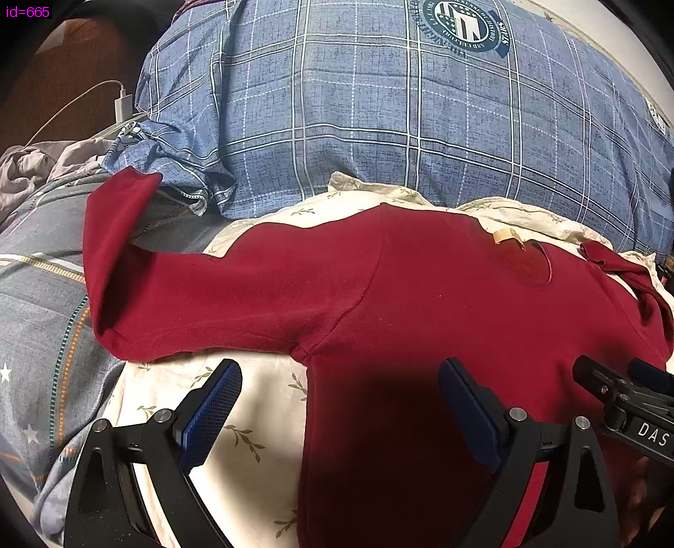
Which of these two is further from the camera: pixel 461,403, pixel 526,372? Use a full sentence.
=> Of pixel 461,403 and pixel 526,372, the one with the larger depth is pixel 526,372.
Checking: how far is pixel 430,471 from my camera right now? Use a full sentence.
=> Pixel 430,471 is at a depth of 10.2 centimetres.
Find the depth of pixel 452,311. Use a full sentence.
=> Along the camera's viewing axis, pixel 452,311 is 17.2 centimetres out.
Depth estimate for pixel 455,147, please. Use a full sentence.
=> Pixel 455,147 is at a depth of 29.4 centimetres.
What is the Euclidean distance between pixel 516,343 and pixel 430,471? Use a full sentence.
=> Pixel 516,343 and pixel 430,471 sit about 10.6 centimetres from each other.
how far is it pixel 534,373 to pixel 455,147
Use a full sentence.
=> Pixel 534,373 and pixel 455,147 are 29.7 centimetres apart.
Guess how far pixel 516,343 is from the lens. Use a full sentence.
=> The distance from the camera to pixel 516,343 is 15.0 centimetres.
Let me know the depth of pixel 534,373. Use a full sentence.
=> From where the picture was taken, pixel 534,373 is about 13.4 centimetres away.
